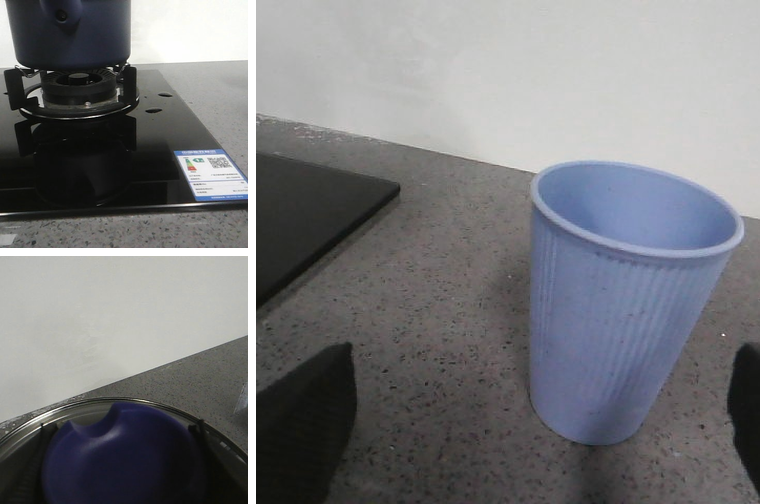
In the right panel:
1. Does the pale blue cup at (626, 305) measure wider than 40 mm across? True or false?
True
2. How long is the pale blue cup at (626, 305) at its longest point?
114 mm
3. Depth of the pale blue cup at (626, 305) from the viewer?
167 mm
